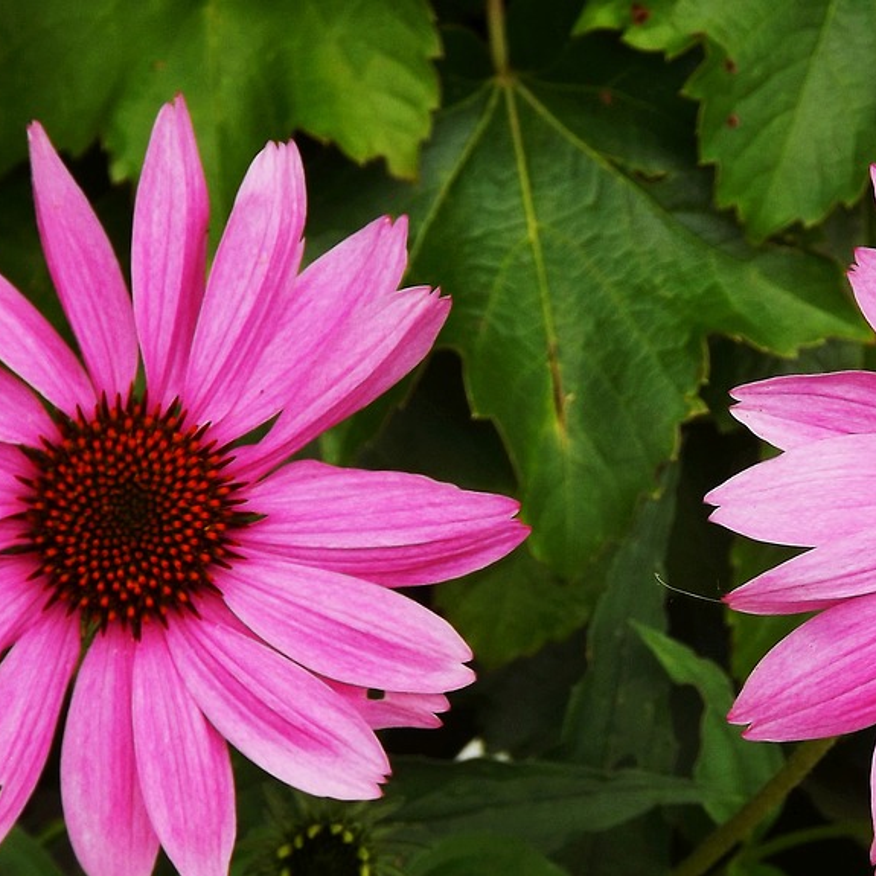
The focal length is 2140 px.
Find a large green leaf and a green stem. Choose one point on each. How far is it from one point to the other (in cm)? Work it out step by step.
Large green leaf: pixel (584, 305), depth ~ 32.9 cm
Green stem: pixel (733, 829), depth ~ 27.5 cm
Gap in the image plane ~ 7.7 cm
Depth gap = 32.9 - 27.5 = 5.4 cm
Distance = sqrt(gap in the image plane**2 + depth gap**2) = sqrt(7.7**2 + 5.4**2) = 9.4 cm
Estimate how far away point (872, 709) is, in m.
0.24
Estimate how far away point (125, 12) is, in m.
0.32
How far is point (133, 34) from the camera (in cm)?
31.7
